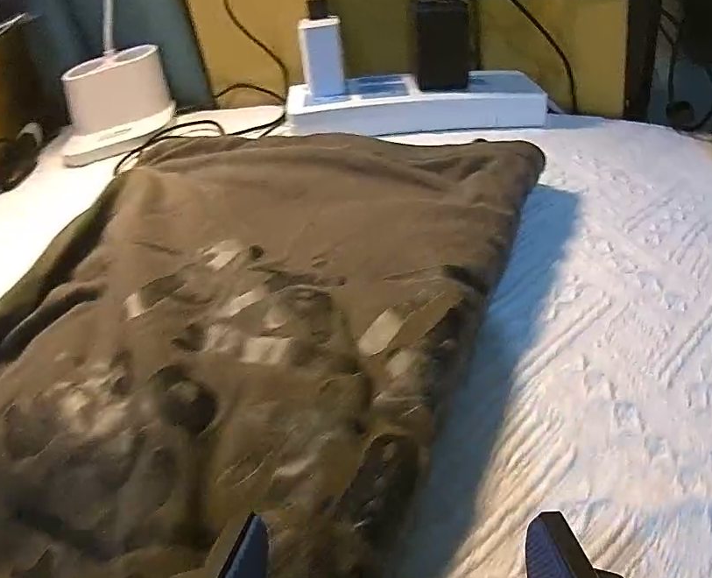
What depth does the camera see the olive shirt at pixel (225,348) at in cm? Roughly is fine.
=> 17 centimetres.
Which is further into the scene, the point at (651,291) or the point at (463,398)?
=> The point at (651,291).
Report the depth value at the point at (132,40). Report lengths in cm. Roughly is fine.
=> 43 centimetres.
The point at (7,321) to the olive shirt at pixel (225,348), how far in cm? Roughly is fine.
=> 12 centimetres.
